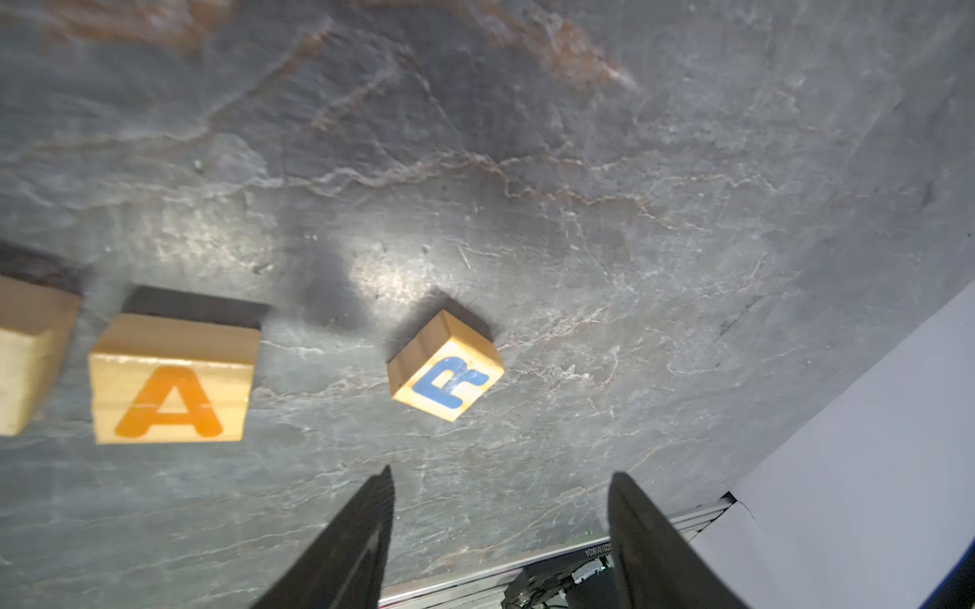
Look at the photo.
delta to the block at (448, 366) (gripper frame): left 1.4 centimeters; up 1.8 centimeters; forward 3.0 centimeters
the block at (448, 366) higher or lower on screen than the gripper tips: higher
